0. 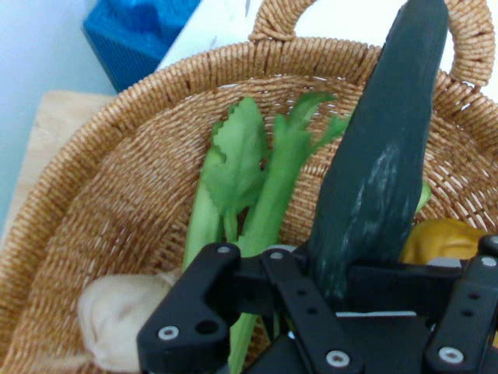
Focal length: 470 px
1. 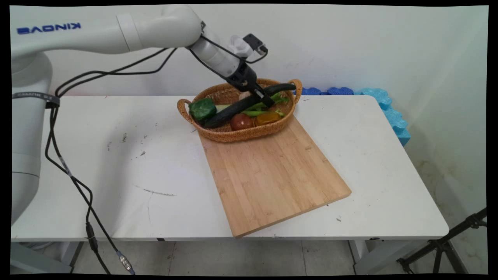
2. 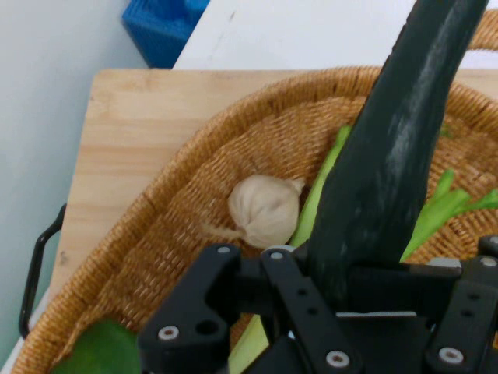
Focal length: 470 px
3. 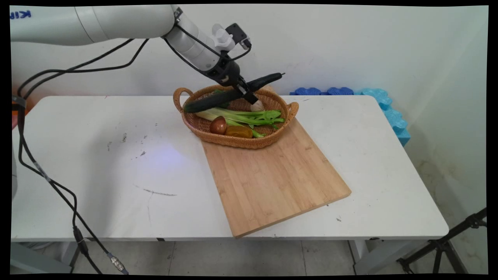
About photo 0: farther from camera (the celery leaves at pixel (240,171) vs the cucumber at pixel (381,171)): The celery leaves
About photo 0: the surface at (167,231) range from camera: 29 cm
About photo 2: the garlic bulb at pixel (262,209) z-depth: 30 cm
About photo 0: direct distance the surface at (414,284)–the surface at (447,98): 14 cm
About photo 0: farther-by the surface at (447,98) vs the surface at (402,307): 10 cm
